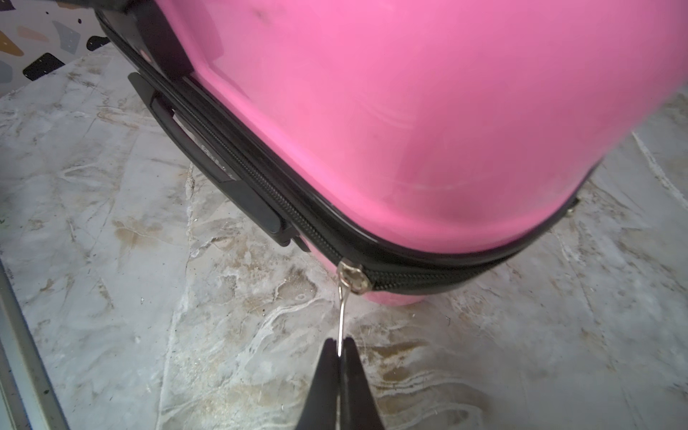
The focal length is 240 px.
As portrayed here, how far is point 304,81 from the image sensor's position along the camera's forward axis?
64 mm

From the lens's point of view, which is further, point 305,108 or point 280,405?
point 280,405

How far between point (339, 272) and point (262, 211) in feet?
0.161

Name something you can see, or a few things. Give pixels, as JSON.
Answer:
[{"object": "black handle", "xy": [205, 160]}]

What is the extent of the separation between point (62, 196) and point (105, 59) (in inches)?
10.35

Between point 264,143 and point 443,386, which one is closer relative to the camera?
point 264,143

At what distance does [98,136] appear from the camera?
0.319 metres

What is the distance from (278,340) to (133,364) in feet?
0.398

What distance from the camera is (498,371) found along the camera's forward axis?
7.29 inches

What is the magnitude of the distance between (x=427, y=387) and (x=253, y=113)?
0.681 feet

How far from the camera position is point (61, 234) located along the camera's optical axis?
0.256 m

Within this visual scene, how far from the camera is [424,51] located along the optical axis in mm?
46

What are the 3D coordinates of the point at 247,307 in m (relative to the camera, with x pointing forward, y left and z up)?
(0.214, 0.082, -0.078)

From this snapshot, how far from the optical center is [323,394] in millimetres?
66

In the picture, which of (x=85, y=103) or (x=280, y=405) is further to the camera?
(x=85, y=103)

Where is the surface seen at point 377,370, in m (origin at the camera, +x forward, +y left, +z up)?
(0.188, -0.030, -0.114)

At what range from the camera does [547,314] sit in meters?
0.201

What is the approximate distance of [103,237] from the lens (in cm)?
25.2
